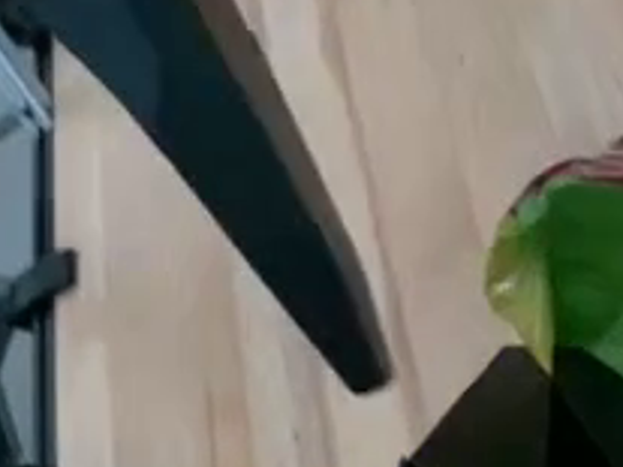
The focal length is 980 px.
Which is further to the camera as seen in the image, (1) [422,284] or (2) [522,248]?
(1) [422,284]

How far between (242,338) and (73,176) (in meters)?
0.21

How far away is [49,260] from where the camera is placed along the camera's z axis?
2.035 feet

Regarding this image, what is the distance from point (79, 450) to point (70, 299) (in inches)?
3.81

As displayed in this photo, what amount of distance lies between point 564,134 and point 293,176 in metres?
0.33

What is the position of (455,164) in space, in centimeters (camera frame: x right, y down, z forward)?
(6.8, -3.2, 45.0)

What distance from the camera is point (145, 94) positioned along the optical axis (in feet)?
0.36

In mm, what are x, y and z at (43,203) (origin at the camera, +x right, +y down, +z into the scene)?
(-171, -20, 662)

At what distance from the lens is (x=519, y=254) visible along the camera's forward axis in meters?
0.10

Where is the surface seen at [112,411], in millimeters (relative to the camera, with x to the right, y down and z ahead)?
(-104, 95, 544)

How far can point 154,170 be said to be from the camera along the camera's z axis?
0.60m

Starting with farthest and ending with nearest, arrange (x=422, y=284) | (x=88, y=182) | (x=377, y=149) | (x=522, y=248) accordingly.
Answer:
1. (x=88, y=182)
2. (x=377, y=149)
3. (x=422, y=284)
4. (x=522, y=248)

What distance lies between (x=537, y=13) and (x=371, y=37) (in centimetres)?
10.0

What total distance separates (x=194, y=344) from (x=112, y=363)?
0.207 ft

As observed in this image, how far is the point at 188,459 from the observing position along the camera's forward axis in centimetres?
49.4

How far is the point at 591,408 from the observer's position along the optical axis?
0.278ft

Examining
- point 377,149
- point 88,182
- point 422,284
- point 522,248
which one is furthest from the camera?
point 88,182

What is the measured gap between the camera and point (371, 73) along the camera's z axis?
0.51 meters

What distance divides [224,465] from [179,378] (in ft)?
0.20

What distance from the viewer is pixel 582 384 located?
91mm

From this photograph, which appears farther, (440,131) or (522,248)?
(440,131)

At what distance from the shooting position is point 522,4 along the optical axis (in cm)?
45.8
